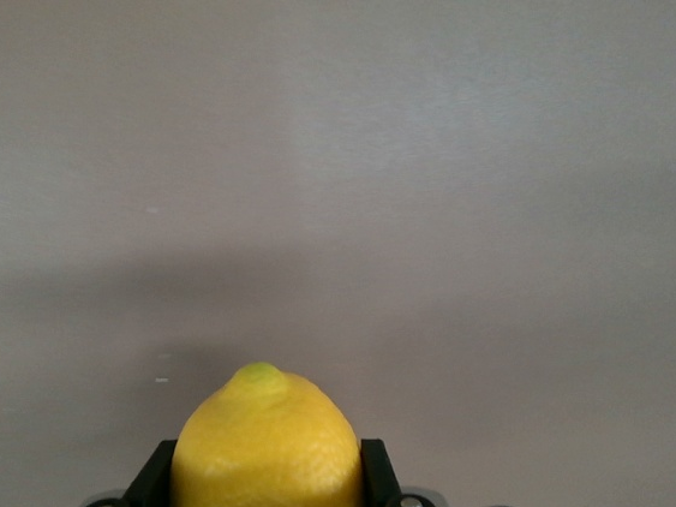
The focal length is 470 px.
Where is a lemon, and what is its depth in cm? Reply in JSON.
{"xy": [268, 473], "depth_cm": 12.1}
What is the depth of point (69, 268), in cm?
26.1
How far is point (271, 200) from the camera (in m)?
0.26
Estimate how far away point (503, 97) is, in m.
0.25
